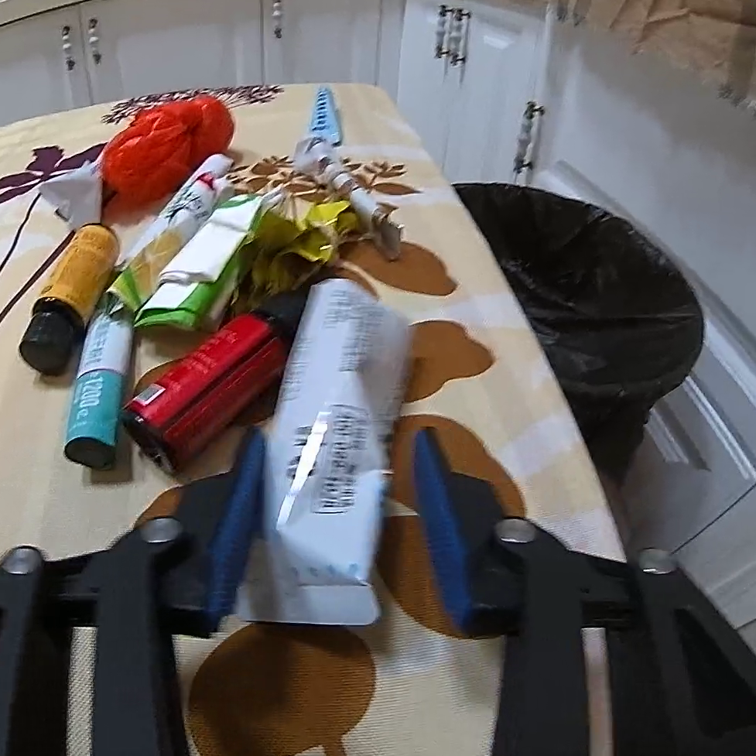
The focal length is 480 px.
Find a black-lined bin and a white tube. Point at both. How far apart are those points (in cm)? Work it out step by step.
Black-lined bin: pixel (596, 281), depth ≈ 43.8 cm
White tube: pixel (333, 420), depth ≈ 11.1 cm
Offset across the image ≈ 26.9 cm
Depth offset = 43.8 - 11.1 = 32.7 cm
Straight-line distance = √(offset across the image² + depth offset²) = √(26.9² + 32.7²) = 42.3 cm
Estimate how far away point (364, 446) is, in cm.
10.8
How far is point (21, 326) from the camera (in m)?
0.173
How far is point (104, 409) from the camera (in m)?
0.128
